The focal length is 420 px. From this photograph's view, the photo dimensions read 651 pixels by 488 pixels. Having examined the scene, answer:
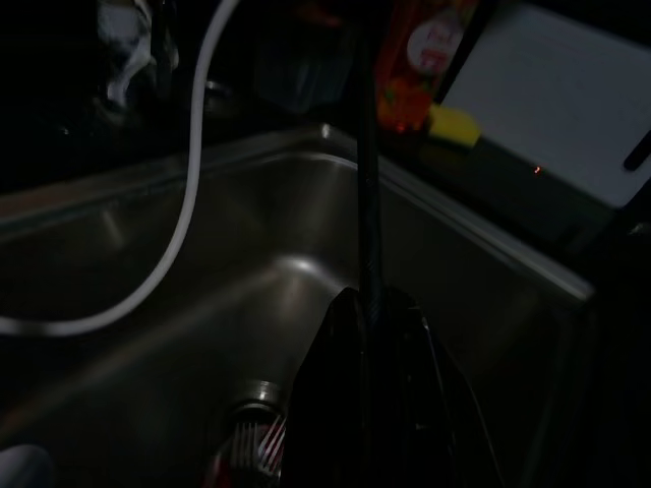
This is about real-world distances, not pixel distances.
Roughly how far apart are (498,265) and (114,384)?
424 millimetres

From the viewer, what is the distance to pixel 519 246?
47.6 centimetres

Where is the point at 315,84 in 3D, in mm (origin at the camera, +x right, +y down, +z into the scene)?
(-18, -196, 524)

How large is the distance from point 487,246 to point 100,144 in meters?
0.41

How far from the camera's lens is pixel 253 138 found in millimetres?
468

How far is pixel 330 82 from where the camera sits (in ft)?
1.80

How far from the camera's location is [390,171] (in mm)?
532

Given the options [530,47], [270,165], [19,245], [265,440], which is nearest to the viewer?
[19,245]

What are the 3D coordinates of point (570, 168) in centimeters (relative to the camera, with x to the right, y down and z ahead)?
(36.2, -11.0, 62.9)

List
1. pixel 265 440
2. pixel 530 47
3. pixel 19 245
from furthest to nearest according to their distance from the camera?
pixel 530 47 > pixel 265 440 > pixel 19 245

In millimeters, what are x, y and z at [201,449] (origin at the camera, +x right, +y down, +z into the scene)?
(-122, 200, 396)

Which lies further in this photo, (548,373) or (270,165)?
(270,165)

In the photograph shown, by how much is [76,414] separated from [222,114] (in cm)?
32.2

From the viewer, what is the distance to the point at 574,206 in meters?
0.57

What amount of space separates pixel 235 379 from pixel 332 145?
1.022 ft

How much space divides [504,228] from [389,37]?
0.28 metres

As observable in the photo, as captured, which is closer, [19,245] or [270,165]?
[19,245]

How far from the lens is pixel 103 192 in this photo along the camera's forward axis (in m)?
0.34

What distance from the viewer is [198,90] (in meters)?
0.36

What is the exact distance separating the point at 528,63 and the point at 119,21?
1.834 feet

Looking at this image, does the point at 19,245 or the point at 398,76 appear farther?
the point at 398,76

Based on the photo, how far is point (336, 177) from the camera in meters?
0.54

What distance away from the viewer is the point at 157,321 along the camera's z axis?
446 mm
